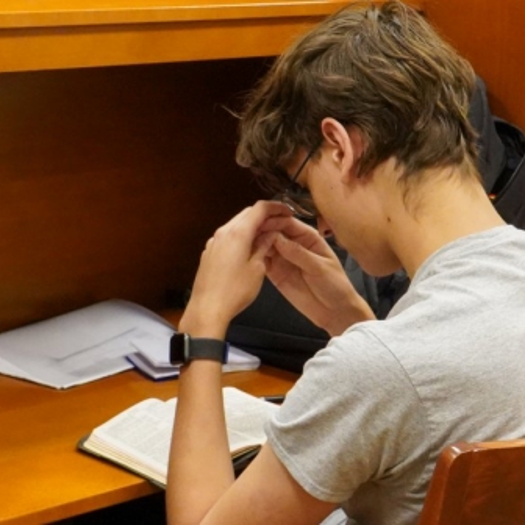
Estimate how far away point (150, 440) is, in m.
1.761
